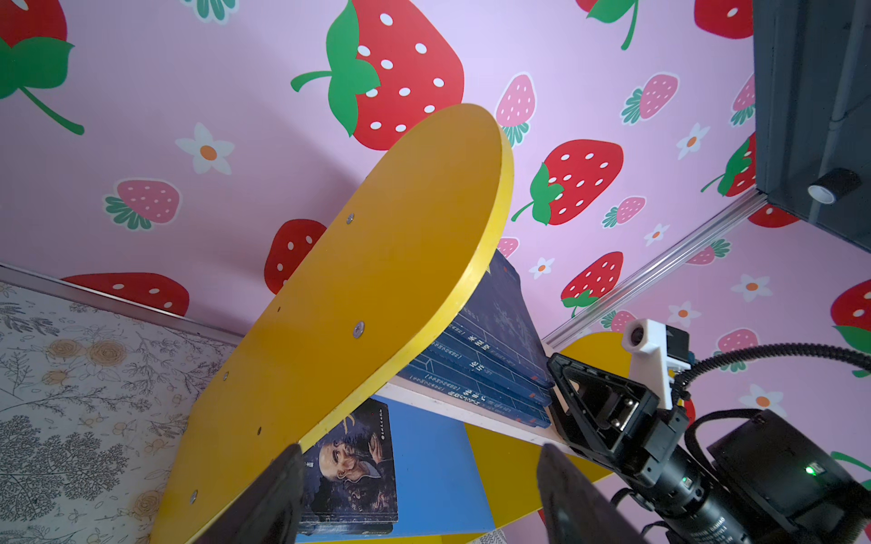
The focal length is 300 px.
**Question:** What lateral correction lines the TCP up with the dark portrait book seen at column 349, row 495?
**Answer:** 8.4 centimetres to the left

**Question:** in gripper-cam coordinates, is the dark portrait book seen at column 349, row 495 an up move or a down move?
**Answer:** Down

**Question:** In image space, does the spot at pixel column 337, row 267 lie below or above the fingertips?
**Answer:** Above

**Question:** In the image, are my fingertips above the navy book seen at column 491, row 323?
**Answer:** No

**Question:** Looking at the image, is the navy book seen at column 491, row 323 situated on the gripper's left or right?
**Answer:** Right

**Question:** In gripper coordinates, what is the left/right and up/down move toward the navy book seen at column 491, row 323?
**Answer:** 5.8 centimetres to the right, 4.9 centimetres down

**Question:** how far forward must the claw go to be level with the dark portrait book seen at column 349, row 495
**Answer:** 15.8 centimetres

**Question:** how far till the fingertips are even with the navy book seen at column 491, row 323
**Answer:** 14.6 centimetres

